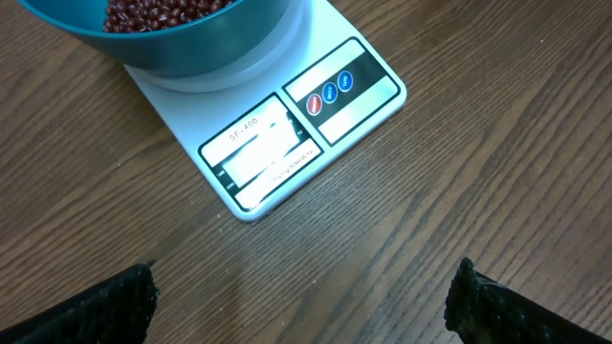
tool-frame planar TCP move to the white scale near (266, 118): left 1.1 inches / up 0.5 inches
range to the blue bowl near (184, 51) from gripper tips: 5.2 inches
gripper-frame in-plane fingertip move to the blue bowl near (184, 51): left 2.5 inches / up 2.3 inches
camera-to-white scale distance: 8.5 inches
